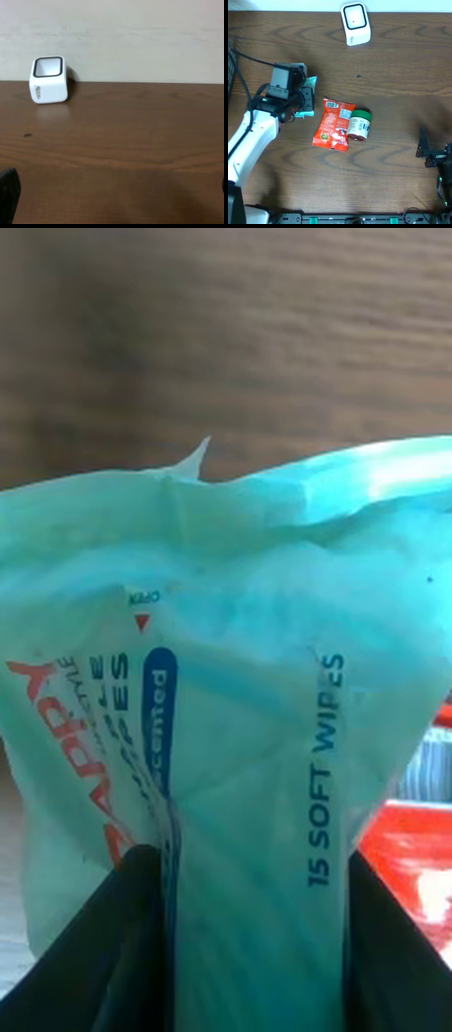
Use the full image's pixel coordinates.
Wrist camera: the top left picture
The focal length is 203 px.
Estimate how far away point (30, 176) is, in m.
0.310
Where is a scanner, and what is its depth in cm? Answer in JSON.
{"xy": [49, 79], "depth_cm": 48.5}
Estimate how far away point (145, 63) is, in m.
0.577
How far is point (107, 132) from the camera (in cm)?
40.1
